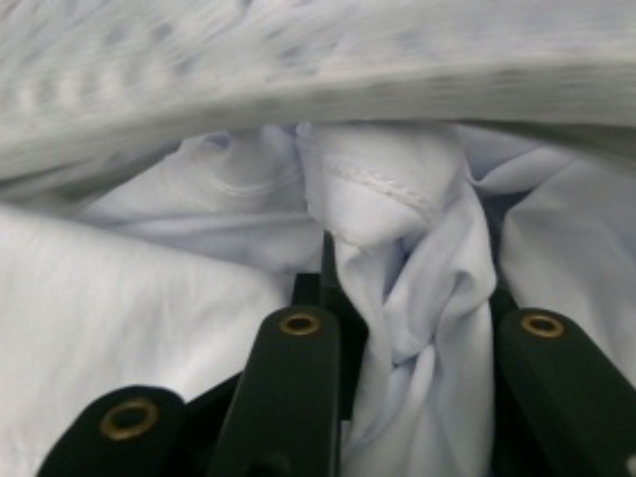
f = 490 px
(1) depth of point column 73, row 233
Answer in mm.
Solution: 136 mm
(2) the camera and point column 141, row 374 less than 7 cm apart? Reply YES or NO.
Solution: NO
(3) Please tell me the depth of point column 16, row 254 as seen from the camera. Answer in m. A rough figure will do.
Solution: 0.14 m
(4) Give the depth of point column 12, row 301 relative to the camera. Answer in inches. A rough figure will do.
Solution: 5 in
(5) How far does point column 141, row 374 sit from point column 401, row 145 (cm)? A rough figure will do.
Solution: 8 cm
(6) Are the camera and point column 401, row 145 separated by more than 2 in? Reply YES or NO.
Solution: YES
